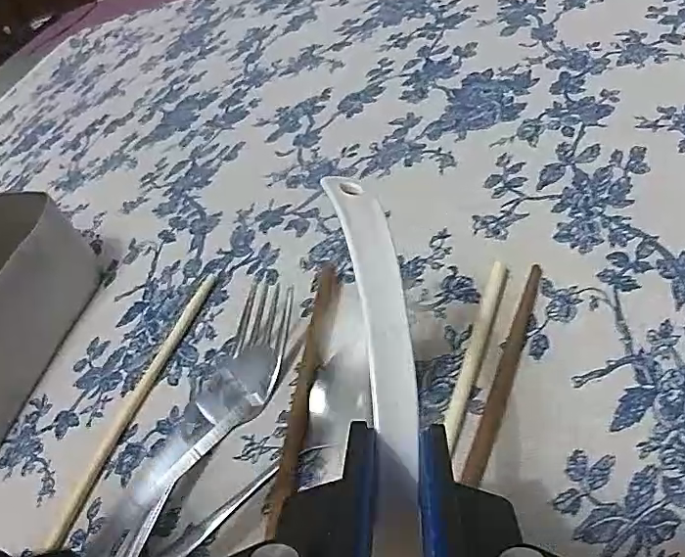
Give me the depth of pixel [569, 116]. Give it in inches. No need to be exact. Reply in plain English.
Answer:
Pixel [569, 116] sits 11 inches from the camera.
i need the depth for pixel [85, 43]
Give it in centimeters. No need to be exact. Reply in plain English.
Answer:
From the viewpoint of this photo, pixel [85, 43] is 73 centimeters away.
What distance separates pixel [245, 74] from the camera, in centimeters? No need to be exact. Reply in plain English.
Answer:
The camera sees pixel [245, 74] at a depth of 44 centimeters.
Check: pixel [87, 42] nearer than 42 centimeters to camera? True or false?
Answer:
False.
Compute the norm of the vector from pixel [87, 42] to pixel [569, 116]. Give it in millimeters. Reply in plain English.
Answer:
Between pixel [87, 42] and pixel [569, 116], the distance is 685 millimeters.
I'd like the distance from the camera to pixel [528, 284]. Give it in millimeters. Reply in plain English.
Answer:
Pixel [528, 284] sits 216 millimeters from the camera.
